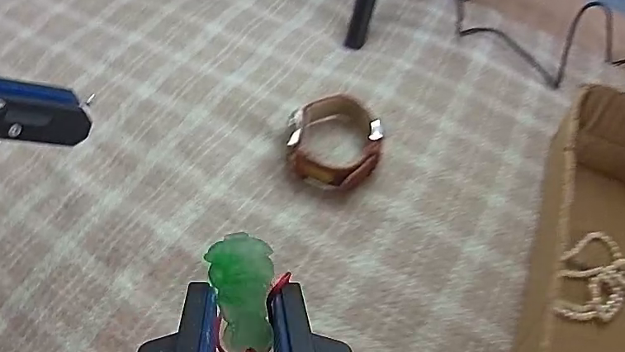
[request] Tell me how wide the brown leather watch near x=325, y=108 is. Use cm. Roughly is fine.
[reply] 5 cm
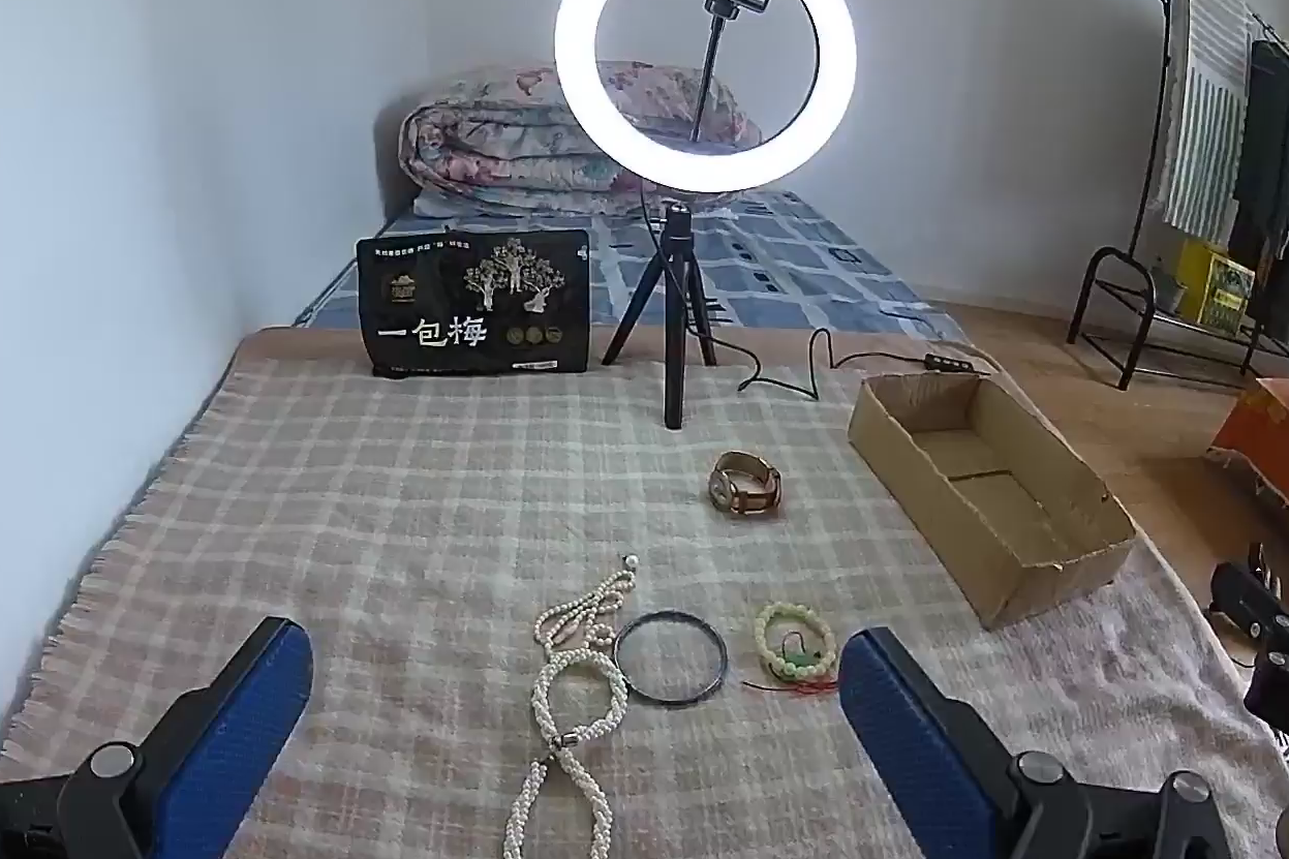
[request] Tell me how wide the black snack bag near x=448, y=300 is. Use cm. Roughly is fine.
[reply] 14 cm
